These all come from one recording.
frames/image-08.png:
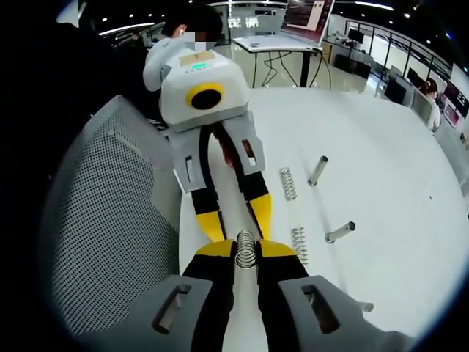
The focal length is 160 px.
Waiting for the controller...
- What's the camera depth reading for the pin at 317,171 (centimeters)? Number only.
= 20.0
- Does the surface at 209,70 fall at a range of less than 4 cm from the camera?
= nope
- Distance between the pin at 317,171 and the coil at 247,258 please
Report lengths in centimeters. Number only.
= 15.6
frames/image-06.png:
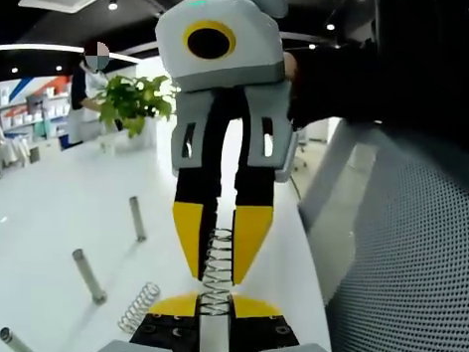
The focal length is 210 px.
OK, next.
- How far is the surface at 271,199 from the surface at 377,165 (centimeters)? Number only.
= 18.0
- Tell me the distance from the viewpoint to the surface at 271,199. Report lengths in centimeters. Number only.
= 11.5
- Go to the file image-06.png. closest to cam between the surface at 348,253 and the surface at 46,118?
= surface at 348,253
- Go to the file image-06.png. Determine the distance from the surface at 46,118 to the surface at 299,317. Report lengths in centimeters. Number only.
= 495.2
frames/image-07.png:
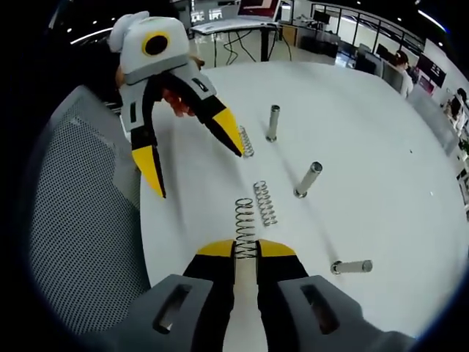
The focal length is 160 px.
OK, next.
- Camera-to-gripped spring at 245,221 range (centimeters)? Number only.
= 16.5
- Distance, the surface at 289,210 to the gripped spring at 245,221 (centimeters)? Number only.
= 5.1
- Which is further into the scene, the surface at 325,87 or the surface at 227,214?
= surface at 325,87
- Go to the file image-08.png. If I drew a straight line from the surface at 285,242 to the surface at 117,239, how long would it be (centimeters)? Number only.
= 21.3
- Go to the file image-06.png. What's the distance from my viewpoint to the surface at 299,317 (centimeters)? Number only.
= 14.6
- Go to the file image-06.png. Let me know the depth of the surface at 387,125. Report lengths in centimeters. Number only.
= 20.5
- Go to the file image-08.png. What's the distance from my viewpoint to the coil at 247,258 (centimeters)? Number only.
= 10.3
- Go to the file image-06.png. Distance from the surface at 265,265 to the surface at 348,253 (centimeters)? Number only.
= 10.0
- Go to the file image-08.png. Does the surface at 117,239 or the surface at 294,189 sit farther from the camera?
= surface at 294,189
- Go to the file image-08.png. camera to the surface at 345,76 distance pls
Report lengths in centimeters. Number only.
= 257.9
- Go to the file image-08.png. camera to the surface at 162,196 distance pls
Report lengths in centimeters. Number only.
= 23.5
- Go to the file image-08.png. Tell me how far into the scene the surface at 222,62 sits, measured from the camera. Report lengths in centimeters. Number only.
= 8.2
